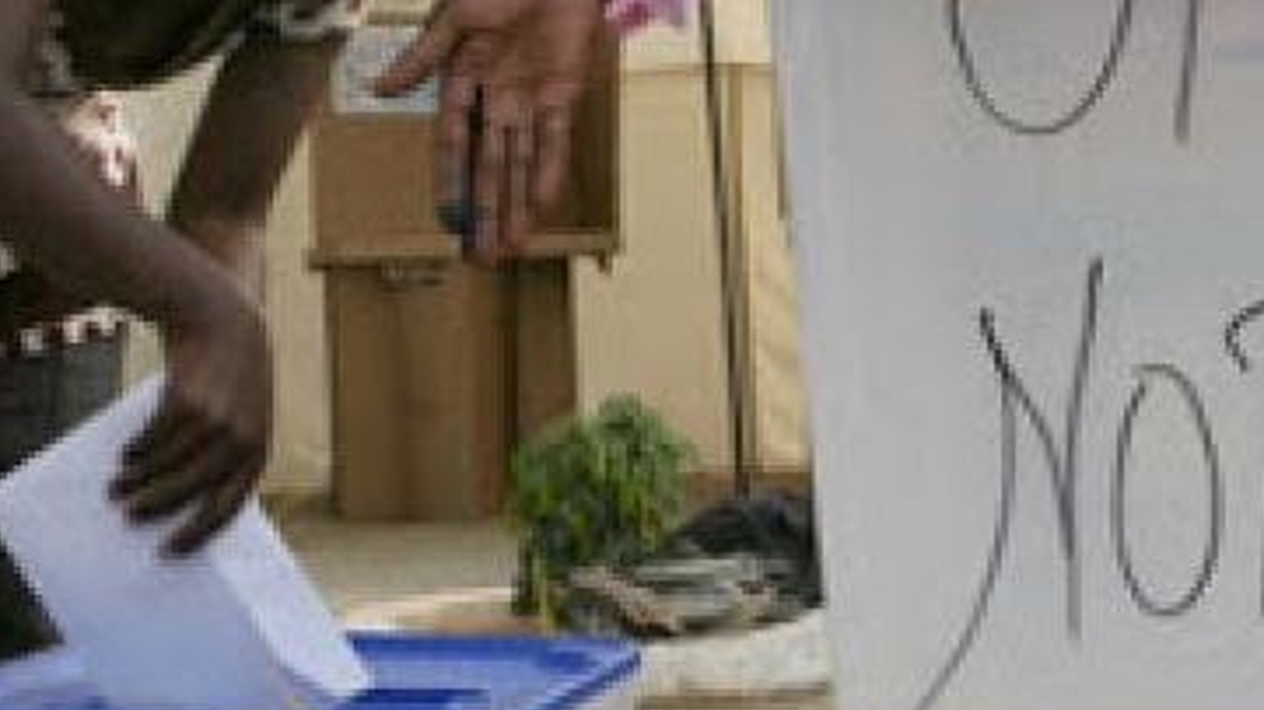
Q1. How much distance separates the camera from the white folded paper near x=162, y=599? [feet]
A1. 7.7 feet

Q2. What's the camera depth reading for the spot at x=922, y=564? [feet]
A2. 7.1 feet

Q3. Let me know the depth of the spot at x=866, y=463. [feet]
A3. 7.1 feet

